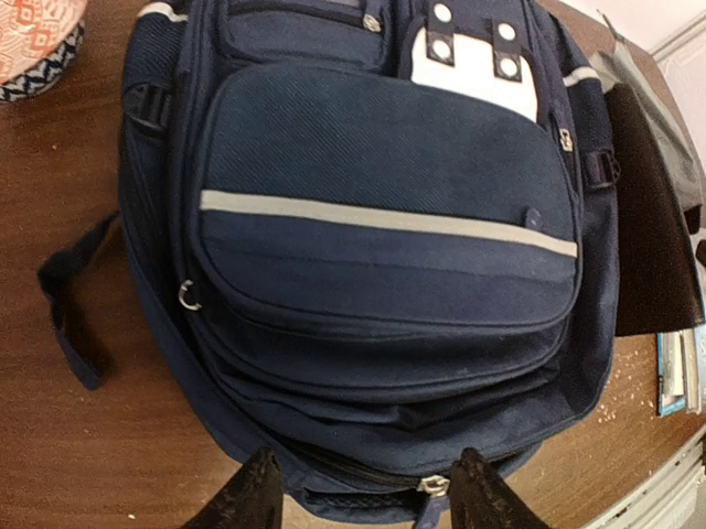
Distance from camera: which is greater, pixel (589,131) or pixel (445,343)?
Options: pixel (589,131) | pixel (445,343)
pixel (589,131)
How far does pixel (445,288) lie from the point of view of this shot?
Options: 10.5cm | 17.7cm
17.7cm
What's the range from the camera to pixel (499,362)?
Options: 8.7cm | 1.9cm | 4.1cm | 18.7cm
18.7cm
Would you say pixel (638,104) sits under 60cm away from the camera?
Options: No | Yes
Yes
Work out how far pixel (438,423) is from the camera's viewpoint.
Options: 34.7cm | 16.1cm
16.1cm
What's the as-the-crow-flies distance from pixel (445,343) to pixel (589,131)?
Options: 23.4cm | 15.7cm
23.4cm
